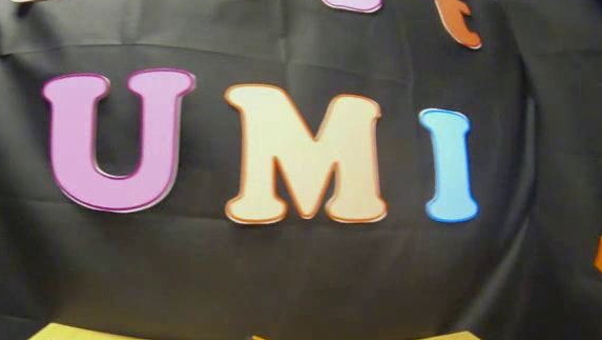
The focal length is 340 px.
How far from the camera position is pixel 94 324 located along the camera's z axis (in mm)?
555

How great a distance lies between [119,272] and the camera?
56.3 centimetres

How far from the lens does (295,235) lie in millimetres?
643

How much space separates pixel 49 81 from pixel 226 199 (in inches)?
18.21

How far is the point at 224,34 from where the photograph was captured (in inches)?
25.63

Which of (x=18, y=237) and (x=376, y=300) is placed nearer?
(x=18, y=237)

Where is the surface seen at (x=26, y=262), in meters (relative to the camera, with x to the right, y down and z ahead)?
(-0.570, 0.224, 0.512)

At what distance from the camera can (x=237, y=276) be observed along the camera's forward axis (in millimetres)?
618

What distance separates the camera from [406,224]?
720 mm

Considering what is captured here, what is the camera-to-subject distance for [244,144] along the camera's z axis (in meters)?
0.622

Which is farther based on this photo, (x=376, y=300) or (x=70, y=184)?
(x=376, y=300)

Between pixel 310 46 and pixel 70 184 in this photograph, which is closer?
pixel 70 184

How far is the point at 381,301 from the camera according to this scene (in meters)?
0.703

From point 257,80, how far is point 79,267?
573mm

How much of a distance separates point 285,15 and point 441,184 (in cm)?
54.9

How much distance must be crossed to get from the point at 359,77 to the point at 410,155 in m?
0.216

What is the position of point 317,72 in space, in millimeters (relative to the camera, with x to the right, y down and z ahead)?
(50, -232, 700)

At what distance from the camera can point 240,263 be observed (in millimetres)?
618

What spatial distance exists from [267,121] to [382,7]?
1.664 feet

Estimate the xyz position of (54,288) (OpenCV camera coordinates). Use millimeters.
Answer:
(-508, 292, 530)

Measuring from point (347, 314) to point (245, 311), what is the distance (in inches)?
9.02
